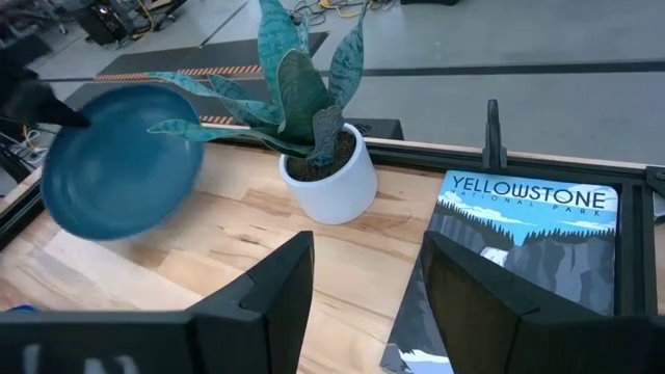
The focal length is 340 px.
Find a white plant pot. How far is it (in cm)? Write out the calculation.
Pixel: (336, 197)
Edges: (296, 197), (370, 161)
Apparent size = √((370 - 296)² + (197 - 161)²) = 82 px
Physical size ≈ 9.1 cm
Distance from the camera = focal length × physical size / apparent size = 340 × 9.1 / 82 = 37.7 cm
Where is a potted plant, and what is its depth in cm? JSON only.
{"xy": [326, 169], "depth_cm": 35.7}
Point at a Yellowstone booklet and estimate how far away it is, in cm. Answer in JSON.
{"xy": [536, 223], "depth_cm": 32.0}
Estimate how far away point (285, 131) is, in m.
0.29
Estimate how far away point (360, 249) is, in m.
0.37
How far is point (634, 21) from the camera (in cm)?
173.7
